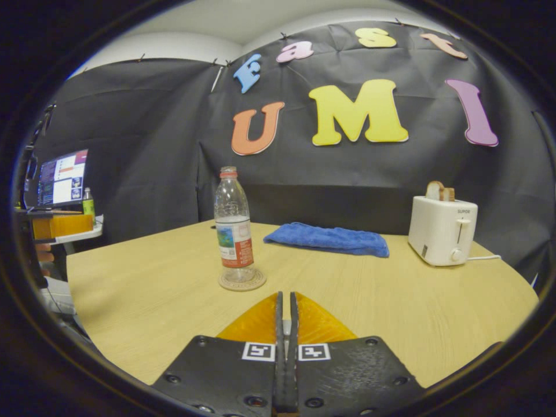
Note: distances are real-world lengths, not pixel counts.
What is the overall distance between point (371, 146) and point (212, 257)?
2.043ft

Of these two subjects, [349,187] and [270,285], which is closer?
[270,285]

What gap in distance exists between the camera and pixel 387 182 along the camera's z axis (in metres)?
0.516

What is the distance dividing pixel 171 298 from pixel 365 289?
33.7cm

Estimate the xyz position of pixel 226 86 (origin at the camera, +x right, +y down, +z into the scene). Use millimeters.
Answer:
(-369, -943, 954)

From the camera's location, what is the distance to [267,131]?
781 mm

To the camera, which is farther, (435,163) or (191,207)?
(191,207)

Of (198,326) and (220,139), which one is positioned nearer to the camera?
(198,326)

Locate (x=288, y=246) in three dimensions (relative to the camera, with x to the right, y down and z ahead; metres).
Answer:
(0.029, 0.123, 0.517)

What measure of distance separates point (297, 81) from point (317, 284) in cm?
93.1

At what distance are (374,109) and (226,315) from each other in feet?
2.508

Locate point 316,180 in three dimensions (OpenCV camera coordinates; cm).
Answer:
(14.1, -11.8, 66.1)

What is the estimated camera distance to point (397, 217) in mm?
519

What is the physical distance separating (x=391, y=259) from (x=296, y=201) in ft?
1.418

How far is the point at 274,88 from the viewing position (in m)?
0.759

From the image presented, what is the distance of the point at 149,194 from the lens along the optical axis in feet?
2.696

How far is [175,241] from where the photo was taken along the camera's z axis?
548mm

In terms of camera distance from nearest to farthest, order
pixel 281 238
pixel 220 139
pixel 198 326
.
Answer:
pixel 198 326
pixel 281 238
pixel 220 139

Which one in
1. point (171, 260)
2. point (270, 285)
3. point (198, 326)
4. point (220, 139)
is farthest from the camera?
point (220, 139)

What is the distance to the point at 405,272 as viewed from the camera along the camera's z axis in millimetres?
296

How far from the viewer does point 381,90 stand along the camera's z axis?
0.459 meters

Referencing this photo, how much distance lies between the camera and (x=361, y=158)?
1.845 ft

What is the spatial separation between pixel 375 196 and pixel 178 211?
0.978 metres
